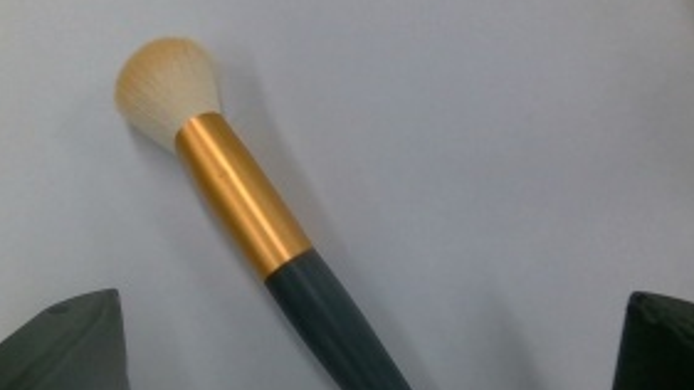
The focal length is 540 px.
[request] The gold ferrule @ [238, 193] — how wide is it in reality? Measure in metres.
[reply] 0.016 m
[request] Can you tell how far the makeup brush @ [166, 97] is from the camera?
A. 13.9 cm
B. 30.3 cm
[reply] A.
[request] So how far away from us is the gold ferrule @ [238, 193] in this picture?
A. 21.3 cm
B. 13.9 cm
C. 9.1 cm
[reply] B.
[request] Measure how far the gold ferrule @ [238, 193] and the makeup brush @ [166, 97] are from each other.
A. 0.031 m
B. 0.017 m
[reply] A.
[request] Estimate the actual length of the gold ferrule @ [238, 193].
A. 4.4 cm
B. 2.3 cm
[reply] A.
